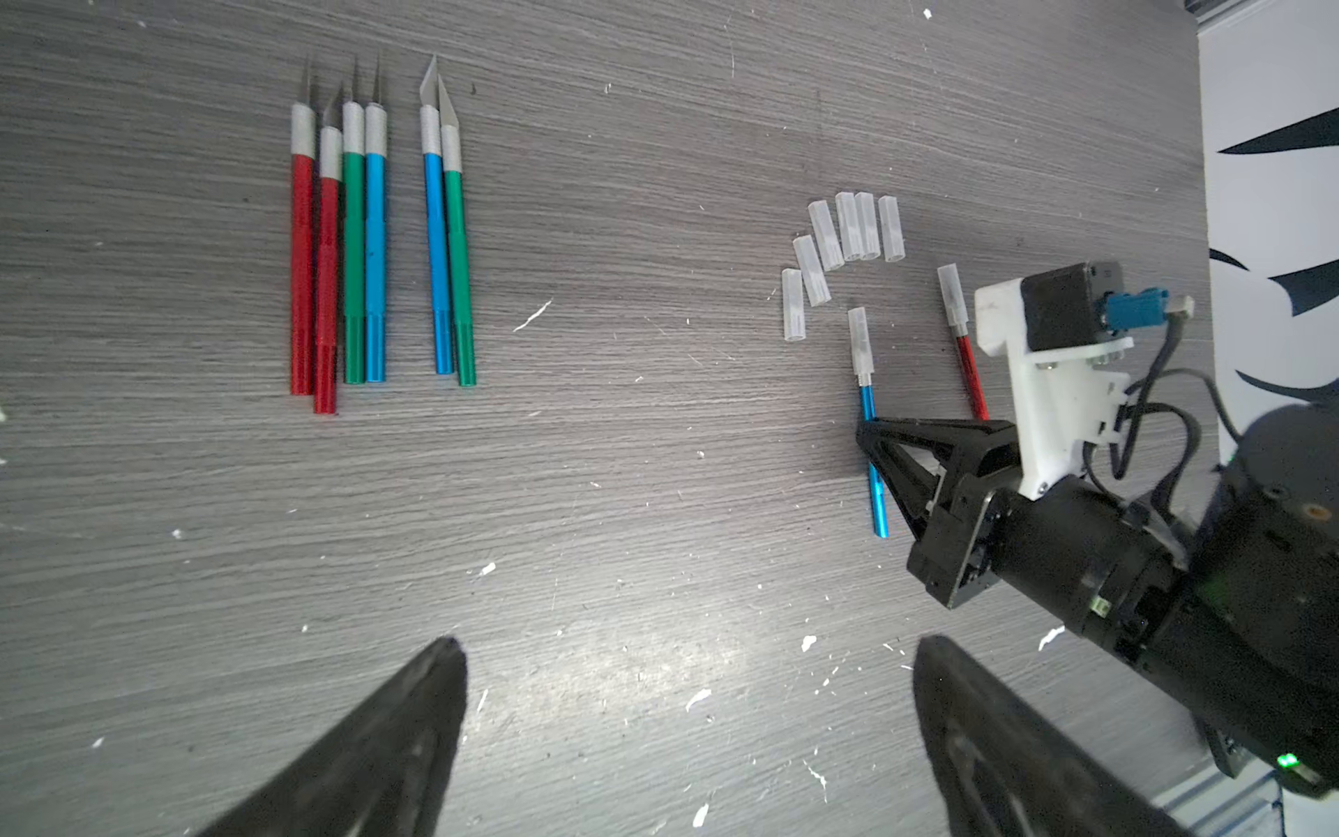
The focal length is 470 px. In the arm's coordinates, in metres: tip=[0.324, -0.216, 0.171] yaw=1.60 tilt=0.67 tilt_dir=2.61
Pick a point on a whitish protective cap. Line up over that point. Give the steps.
Whitish protective cap: at (830, 248)
Going straight down, the gripper lands at: (565, 535)
Offset right in the picture: about 0.159 m
Offset up in the picture: about 0.158 m
Picture right, in the arm's axes = (cos(yaw), sin(yaw)) = (cos(1.60), sin(1.60)) = (-0.029, 1.000)
Picture up, in the arm's axes = (-sin(yaw), cos(yaw)) = (-1.000, -0.029)
Move = offset right * picture right + offset up * picture up = 0.159 * (-0.029, 1.000) + 0.158 * (-1.000, -0.029) = (-0.163, 0.154) m
Target = tip + move = (0.324, -0.216) + (-0.163, 0.154) = (0.161, -0.062) m
Length of the move = sqrt((-0.163)^2 + 0.154^2) = 0.224 m
Lined up before the move (within 0.02 m)? 0.224 >= 0.02, so no
